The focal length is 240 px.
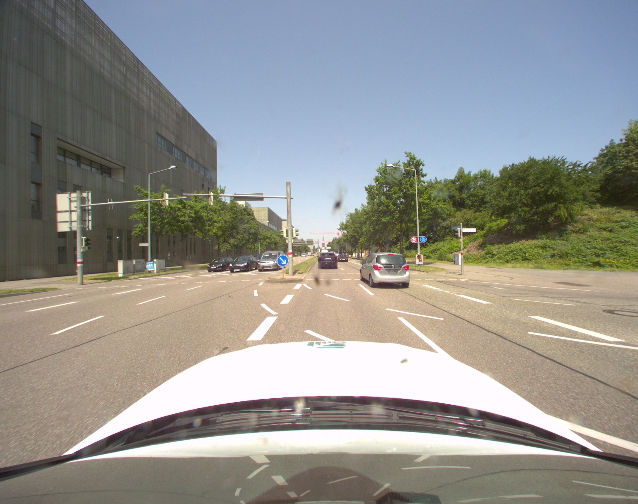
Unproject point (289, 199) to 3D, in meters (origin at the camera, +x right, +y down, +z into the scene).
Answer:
(-2.31, -3.38, 16.00)

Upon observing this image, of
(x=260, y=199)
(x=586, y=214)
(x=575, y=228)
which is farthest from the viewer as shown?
(x=586, y=214)

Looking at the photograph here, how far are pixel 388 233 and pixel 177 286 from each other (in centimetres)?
2537

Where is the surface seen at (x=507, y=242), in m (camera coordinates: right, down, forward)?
(19.74, -0.88, 25.54)

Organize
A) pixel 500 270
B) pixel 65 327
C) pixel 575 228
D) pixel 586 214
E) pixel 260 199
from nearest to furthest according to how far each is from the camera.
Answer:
pixel 65 327, pixel 260 199, pixel 500 270, pixel 575 228, pixel 586 214

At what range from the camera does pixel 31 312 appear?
720 cm

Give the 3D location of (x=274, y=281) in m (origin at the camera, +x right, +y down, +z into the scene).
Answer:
(-2.49, 1.55, 12.21)

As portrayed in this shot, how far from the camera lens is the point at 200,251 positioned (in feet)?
150

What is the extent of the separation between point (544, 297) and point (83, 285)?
81.0 ft

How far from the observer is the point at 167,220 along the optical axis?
25.1 metres

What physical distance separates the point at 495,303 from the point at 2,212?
3076 centimetres

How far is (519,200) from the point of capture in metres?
23.8

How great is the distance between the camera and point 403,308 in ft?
21.4

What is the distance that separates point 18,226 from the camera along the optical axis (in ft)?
60.4

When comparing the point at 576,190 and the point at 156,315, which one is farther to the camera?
the point at 576,190

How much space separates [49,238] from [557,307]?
108 feet

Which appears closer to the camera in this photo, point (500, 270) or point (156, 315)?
point (156, 315)

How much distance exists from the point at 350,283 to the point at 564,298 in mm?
7803

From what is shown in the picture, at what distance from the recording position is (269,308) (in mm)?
6508

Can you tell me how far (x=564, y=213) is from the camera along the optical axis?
2126 cm

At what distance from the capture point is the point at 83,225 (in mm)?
16128

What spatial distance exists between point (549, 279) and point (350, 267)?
15.6m
